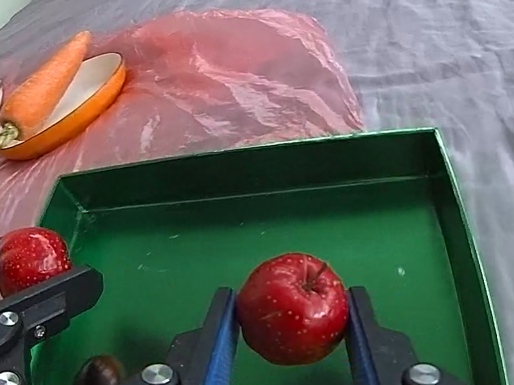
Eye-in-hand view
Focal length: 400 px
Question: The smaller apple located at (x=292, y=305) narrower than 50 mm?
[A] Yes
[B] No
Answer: A

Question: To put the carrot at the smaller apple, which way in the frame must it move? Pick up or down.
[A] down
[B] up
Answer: A

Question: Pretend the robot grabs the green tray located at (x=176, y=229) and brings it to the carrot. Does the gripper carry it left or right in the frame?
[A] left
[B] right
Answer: A

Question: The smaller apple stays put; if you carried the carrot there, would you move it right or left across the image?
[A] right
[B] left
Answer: A

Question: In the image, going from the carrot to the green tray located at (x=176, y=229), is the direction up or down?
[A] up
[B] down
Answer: B

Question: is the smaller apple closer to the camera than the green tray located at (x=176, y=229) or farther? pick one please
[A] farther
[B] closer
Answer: B

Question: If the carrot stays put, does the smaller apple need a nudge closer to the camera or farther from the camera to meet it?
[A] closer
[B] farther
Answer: B

